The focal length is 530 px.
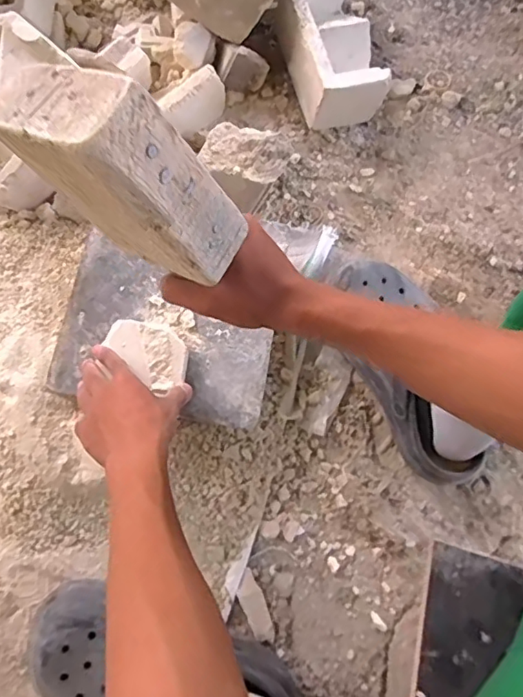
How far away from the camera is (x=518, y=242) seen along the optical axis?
0.73 metres

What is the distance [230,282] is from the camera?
14.65 inches

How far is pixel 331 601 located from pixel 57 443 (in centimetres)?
34.6

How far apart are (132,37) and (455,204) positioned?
0.53 meters

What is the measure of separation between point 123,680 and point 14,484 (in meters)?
0.34

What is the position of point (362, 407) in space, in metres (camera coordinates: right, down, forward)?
(0.118, 0.064, 0.678)

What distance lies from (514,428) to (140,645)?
0.811 feet

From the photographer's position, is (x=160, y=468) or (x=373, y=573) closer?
(x=160, y=468)

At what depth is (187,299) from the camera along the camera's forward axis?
0.38 metres

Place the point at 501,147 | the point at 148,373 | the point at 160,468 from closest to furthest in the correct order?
the point at 160,468 → the point at 148,373 → the point at 501,147

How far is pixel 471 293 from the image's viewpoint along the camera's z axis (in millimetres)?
713

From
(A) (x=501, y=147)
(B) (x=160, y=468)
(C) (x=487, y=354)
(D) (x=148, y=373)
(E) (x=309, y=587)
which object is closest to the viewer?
(C) (x=487, y=354)

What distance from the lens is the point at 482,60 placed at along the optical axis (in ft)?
2.52

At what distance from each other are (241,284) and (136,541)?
18.0 cm

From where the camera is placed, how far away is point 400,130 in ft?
2.49

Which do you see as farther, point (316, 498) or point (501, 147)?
point (501, 147)

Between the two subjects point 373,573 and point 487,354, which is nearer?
point 487,354

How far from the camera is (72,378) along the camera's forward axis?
1.957ft

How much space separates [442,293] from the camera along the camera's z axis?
0.71 metres

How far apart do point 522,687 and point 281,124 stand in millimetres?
669

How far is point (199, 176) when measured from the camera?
11.28 inches

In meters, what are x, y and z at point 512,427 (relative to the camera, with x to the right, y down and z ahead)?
(0.152, 0.044, 0.358)

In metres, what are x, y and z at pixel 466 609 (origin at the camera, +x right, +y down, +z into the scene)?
(0.174, 0.219, 0.534)
